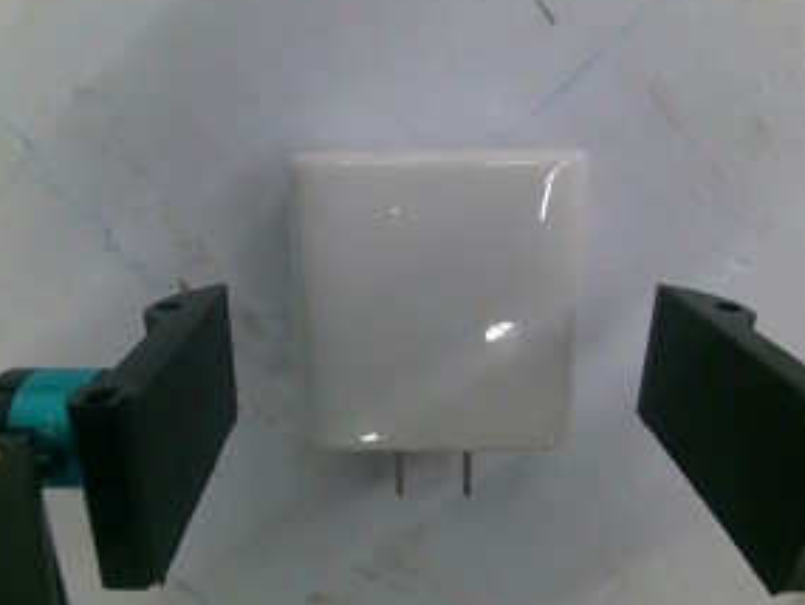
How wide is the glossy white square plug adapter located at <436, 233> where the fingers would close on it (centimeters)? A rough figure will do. 4
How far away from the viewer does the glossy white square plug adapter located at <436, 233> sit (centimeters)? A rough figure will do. 9
